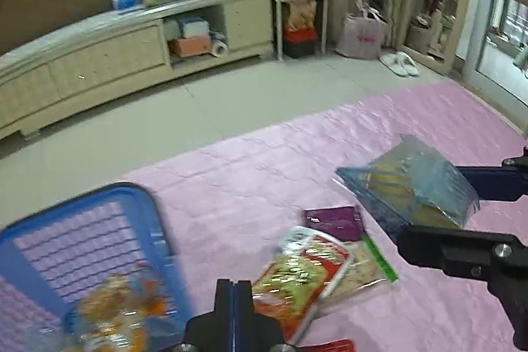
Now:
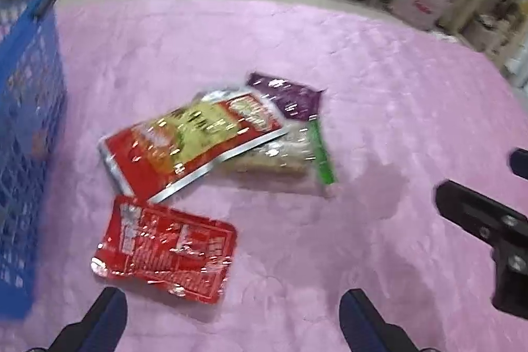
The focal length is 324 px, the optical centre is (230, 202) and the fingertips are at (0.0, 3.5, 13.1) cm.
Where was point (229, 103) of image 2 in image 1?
[306, 251]
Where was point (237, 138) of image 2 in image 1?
[325, 277]
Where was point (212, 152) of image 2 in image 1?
[314, 295]
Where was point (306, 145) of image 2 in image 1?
[369, 260]
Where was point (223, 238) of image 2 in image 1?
[346, 350]
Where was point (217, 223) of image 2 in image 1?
[338, 343]
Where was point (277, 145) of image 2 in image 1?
[351, 269]
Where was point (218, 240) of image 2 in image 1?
out of view
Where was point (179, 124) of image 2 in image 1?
[282, 283]
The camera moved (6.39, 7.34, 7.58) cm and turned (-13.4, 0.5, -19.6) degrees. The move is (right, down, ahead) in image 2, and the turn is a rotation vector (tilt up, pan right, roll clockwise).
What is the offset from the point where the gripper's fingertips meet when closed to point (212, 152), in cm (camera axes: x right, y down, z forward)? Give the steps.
Match in image 1: (314, 295)
Lens distortion: too large to triangulate
Estimated depth ≈ 21.7 cm
Right of the camera = (x − centre x) × depth ÷ focal length = (212 − 230) × 21.7 ÷ 324 = -1.2 cm
Down from the camera = (y − centre y) × depth ÷ focal length = (152 − 202) × 21.7 ÷ 324 = -3.3 cm
Offset = (right, down, depth) − fingertips = (-1.2, -3.3, 21.7) − (0.0, 3.5, 13.1) = (-1.2, -6.8, 8.6) cm
Is that point where the fingertips would close? no
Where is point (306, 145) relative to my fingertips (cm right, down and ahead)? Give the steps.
Match in image 1: (369, 260)
Lens distortion: too large to triangulate
Estimated depth ≈ 23.5 cm
Right of the camera ≈ 5.7 cm
Down from the camera ≈ -4.2 cm
Offset = (right, down, depth) − fingertips = (5.7, -4.2, 23.5) − (0.0, 3.5, 13.1) = (5.7, -7.7, 10.4) cm
Is that point where the fingertips would close? no
